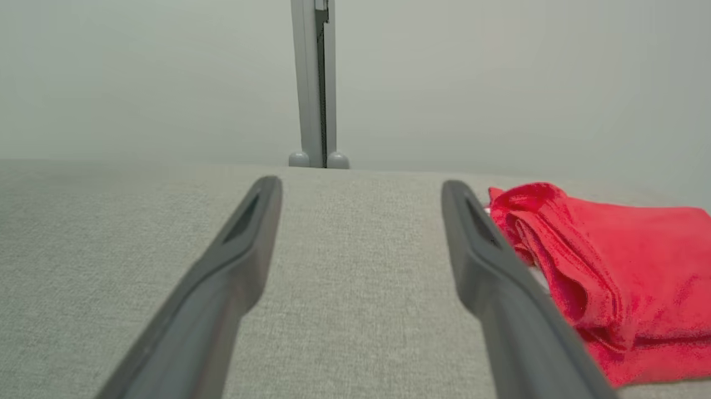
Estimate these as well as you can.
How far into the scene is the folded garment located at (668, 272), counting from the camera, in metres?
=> 0.248 m
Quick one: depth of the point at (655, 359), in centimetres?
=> 22.4 cm
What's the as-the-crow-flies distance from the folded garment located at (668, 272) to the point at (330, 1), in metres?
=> 0.544 m
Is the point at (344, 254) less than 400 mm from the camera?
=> yes
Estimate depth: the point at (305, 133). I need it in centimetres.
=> 71.9 cm
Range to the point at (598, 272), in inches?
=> 9.3 in
